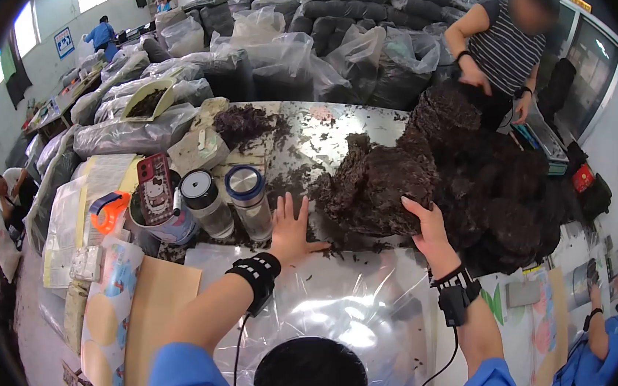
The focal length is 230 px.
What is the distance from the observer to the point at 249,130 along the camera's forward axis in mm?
646

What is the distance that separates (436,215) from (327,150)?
0.390 meters

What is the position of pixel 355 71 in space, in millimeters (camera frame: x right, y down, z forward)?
(350, -936, 1536)

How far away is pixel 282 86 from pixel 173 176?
96.2 cm

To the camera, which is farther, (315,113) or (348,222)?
(315,113)

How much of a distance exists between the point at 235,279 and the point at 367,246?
1.092 ft

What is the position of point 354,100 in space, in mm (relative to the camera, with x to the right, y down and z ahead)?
(345, -718, 1624)

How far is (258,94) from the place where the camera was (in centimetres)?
126.7

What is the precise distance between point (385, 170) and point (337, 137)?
343mm

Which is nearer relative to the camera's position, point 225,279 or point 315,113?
point 225,279

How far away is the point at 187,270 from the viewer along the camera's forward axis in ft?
1.404

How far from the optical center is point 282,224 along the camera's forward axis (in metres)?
0.467

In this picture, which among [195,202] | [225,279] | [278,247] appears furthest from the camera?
[278,247]

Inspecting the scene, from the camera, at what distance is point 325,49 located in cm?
186.8

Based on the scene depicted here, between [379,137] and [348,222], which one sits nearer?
[348,222]

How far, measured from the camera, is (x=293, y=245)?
43.7 cm

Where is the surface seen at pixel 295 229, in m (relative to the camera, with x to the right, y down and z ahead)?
(-0.027, 0.074, 0.451)

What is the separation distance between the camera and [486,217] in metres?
0.446

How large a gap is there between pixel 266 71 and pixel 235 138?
806 mm

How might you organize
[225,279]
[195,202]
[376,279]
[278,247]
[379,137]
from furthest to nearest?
1. [379,137]
2. [376,279]
3. [278,247]
4. [195,202]
5. [225,279]

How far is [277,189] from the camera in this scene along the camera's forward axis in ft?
1.869

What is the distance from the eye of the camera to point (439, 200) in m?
0.465

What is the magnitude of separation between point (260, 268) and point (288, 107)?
61.7 cm
